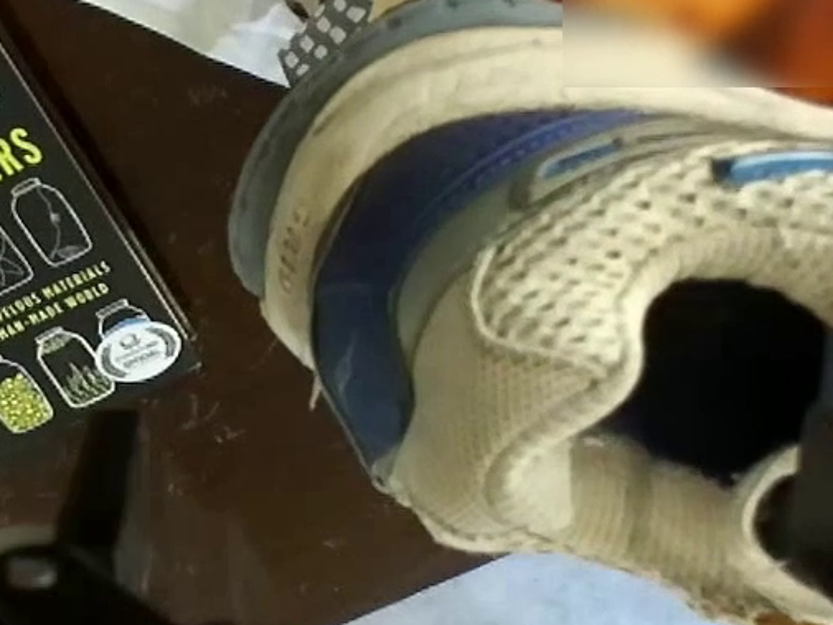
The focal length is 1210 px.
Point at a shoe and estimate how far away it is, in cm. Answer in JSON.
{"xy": [583, 271], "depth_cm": 18.1}
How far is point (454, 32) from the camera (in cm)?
22.7
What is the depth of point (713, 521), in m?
0.214
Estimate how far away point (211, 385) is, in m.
0.648
